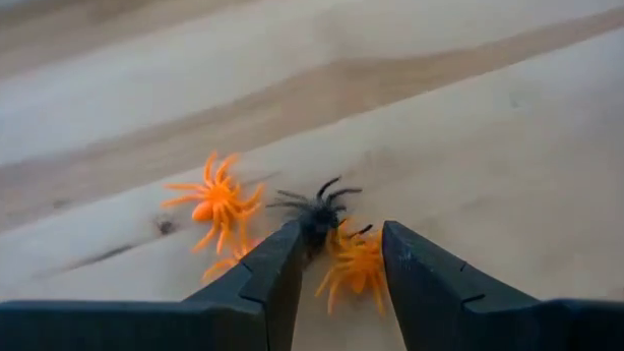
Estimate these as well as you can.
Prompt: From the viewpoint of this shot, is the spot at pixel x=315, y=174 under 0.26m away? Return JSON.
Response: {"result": true}

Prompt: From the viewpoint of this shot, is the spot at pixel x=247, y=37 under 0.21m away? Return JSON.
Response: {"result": true}

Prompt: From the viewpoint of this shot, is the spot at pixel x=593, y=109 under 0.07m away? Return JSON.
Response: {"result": false}

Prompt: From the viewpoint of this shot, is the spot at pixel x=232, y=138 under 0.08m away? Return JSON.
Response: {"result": false}

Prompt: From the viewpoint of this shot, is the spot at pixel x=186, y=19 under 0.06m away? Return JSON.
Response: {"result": false}

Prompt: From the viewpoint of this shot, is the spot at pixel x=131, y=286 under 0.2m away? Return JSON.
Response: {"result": true}

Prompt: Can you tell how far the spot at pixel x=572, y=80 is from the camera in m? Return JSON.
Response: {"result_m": 0.122}

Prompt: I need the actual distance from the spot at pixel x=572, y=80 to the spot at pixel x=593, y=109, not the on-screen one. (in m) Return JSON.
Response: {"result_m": 0.013}

